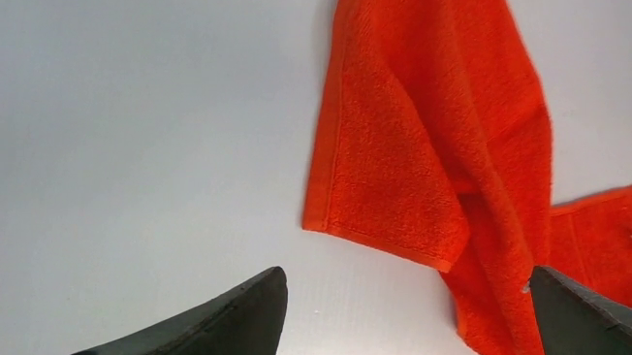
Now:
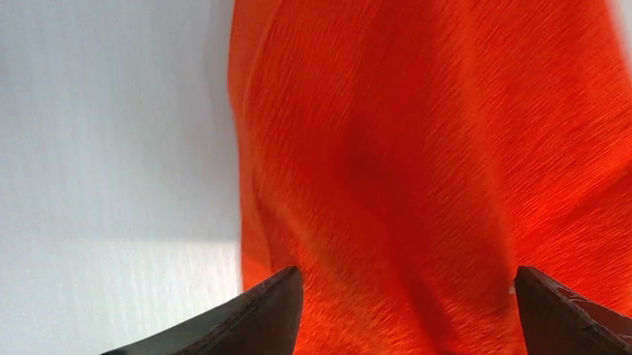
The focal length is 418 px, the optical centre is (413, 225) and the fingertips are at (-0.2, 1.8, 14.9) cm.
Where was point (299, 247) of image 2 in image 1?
[364, 108]
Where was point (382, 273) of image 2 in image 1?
[420, 130]
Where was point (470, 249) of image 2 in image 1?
[468, 130]
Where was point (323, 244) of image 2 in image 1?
[380, 102]
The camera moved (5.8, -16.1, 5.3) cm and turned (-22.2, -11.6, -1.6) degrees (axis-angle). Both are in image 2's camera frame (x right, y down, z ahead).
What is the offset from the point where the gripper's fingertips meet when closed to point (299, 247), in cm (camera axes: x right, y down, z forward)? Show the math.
Match in image 1: (364, 108)
Lens distortion: small
Without the rotation = (364, 108) rotated by (22.2, 11.6, 1.6) degrees = (455, -100)
Shift in y = -100 − 247 = -347 px
Pixels from centre = -100 − 225 = -325 px
Depth = (focal length × move down − pixels from centre × move ahead) / shift = (418 × (-16.1) − (-325) × 5.3) / (-347) = (-6729.8 − (-1722.5)) / (-347) = -5007.3 / (-347) = 14.4 cm
Right of the camera = (x − centre x) × depth / focal length = (299 − 413) × 14.4 / 418 = -3.9 cm
Down from the camera = (y − centre y) × depth / focal length = (247 − 225) × 14.4 / 418 = 0.8 cm
Offset = (right, down, depth) − fingertips = (-3.9, 0.8, 14.4) − (-0.2, 1.8, 14.9) = (-3.7, -1.0, -0.5) cm
Between the fingers? maybe
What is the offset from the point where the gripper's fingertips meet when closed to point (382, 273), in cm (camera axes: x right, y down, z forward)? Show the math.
Match in image 1: (420, 130)
Lens distortion: small
Without the rotation = (420, 130) rotated by (22.2, 11.6, 1.6) degrees = (523, -73)
Shift in y = -73 − 273 = -346 px
Pixels from centre = -73 − 225 = -298 px
Depth = (focal length × move down − pixels from centre × move ahead) / shift = (418 × (-16.1) − (-298) × 5.3) / (-346) = (-6729.8 − (-1579.4)) / (-346) = -5150.4 / (-346) = 14.9 cm
Right of the camera = (x − centre x) × depth / focal length = (382 − 413) × 14.9 / 418 = -1.1 cm
Down from the camera = (y − centre y) × depth / focal length = (273 − 225) × 14.9 / 418 = 1.7 cm
Offset = (right, down, depth) − fingertips = (-1.1, 1.7, 14.9) − (-0.2, 1.8, 14.9) = (-0.9, -0.1, 0.0) cm
Between the fingers? yes
